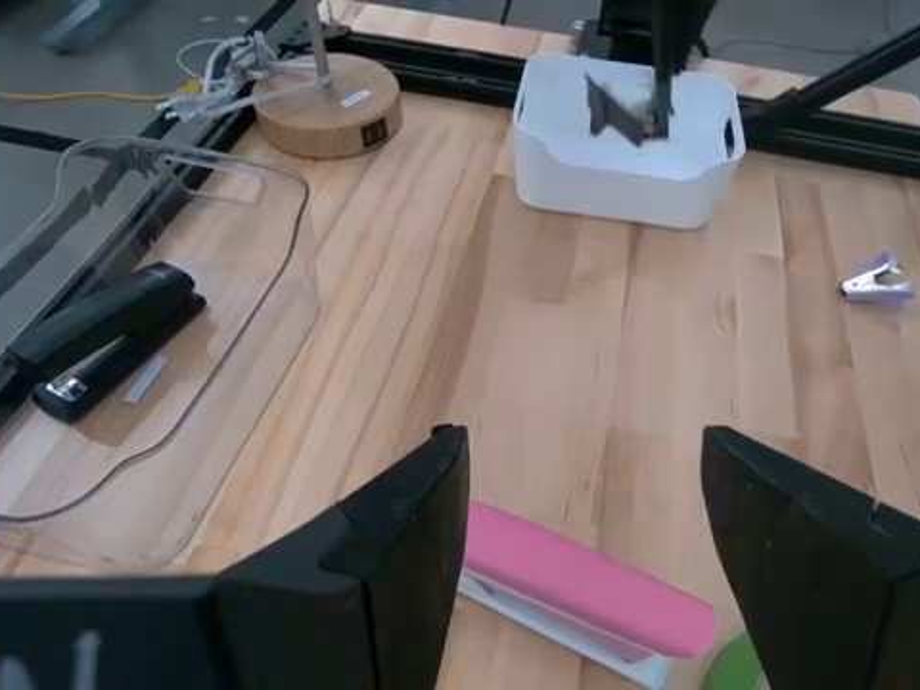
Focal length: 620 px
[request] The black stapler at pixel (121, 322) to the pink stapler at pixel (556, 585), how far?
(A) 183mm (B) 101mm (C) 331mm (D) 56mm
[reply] C
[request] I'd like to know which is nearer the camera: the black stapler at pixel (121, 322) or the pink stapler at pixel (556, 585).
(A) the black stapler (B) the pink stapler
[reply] B
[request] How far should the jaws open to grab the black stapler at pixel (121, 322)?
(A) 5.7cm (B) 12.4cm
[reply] A
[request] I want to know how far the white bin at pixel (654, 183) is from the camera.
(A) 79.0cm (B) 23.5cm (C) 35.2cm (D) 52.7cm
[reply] D
